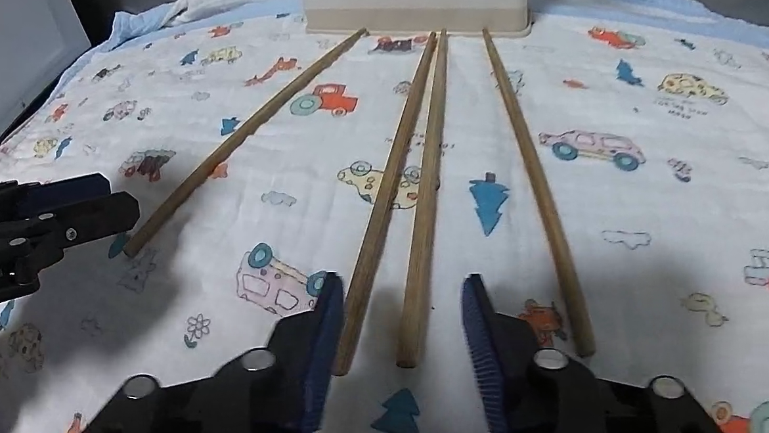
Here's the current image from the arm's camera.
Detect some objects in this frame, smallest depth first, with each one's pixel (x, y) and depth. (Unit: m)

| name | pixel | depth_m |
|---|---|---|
| wooden chopstick | [416, 303] | 0.145 |
| wooden chopstick | [358, 296] | 0.151 |
| wooden chopstick | [248, 127] | 0.242 |

